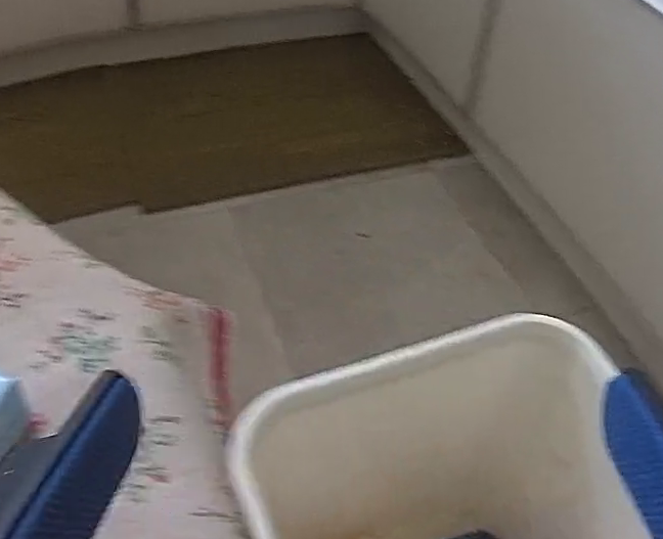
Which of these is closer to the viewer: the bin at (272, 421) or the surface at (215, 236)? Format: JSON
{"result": "bin at (272, 421)"}
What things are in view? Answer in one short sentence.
There is a cream-colored bin, a floral cloth, a brown panel on a grey tiled floor, pale walls, part of a light blue object, and blue gripper fingers.
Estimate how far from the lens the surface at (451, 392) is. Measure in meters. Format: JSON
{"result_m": 0.381}
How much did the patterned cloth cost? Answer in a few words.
Can't tell from the photo.
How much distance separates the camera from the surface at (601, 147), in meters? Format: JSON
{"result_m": 0.598}
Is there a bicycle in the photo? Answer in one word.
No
